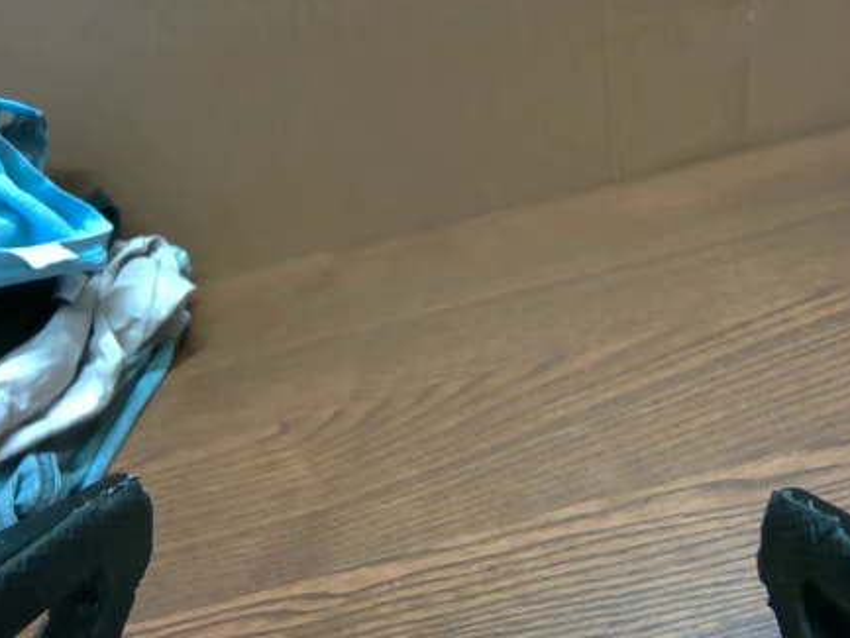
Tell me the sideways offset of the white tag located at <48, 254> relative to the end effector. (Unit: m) left by 0.236 m
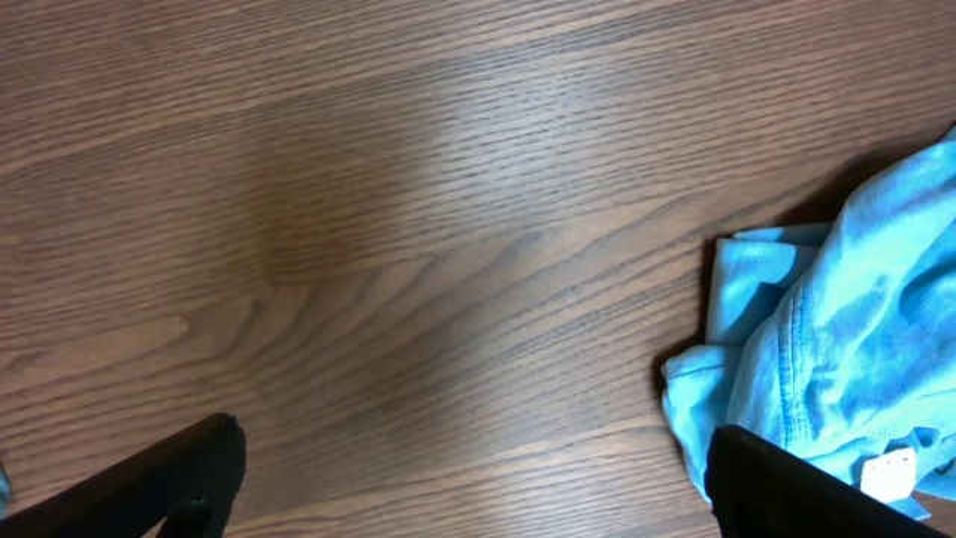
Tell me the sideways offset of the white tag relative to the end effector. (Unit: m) right by 0.233 m
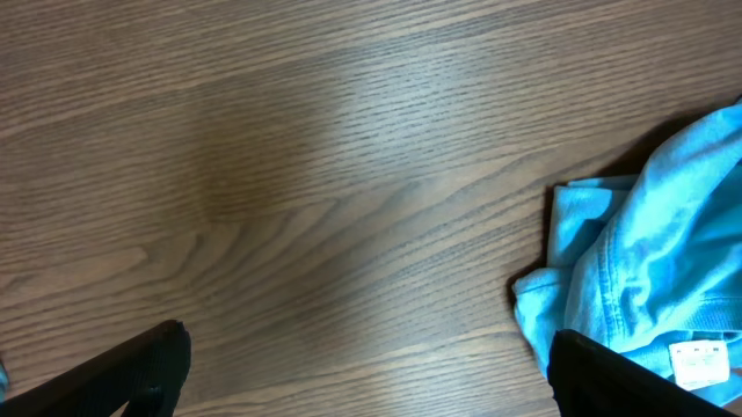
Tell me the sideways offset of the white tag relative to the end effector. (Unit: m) right by 0.239 m
